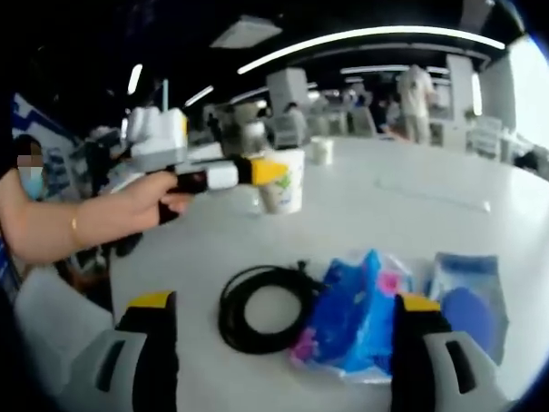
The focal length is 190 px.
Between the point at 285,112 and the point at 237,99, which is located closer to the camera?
the point at 285,112

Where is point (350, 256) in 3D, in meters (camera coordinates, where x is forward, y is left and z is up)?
(0.241, -0.103, -0.068)

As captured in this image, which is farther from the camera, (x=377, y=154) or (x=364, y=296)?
(x=377, y=154)

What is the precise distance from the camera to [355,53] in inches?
141.23

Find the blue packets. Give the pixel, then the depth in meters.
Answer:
(359,311), 0.138 meters

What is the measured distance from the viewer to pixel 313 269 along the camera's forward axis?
23.6 cm

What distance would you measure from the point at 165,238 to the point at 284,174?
319mm

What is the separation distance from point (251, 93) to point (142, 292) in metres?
5.398

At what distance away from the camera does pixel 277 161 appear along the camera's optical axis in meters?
0.229

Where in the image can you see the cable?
[264,307]

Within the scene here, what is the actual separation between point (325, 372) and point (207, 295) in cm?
17.5

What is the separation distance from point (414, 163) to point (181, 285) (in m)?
0.682

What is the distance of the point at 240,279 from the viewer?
0.247m

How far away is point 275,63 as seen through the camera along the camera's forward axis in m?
4.042

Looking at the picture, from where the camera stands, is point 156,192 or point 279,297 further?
point 279,297

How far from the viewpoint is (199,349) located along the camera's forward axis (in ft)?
0.510

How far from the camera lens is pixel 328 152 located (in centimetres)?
58.4

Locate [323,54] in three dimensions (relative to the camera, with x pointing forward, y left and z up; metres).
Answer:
(3.653, -1.187, 3.833)

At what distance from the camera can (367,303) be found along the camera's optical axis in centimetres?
13.8
